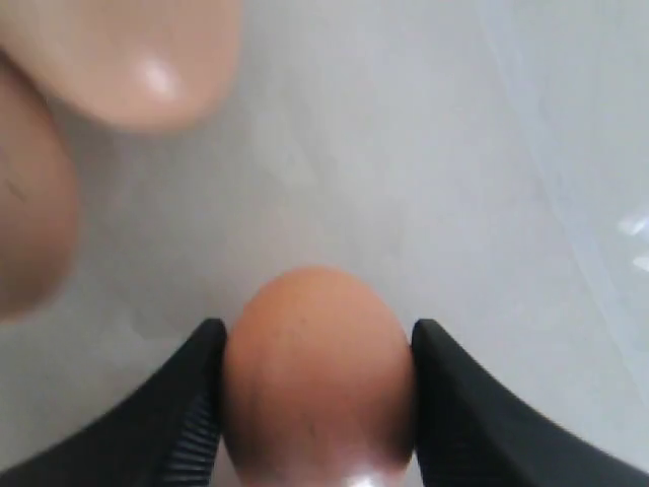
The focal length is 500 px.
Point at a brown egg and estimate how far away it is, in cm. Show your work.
Pixel: (318, 401)
Edges: (223, 377), (414, 377)
Apparent size = 414 - 223 = 191 px
Actual size ≈ 3.9 cm
Distance = focal length * actual size / apparent size = 500 * 3.9 / 191 = 10.2 cm
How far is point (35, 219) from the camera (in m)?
0.09
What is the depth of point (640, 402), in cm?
18.3
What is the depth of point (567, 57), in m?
0.15
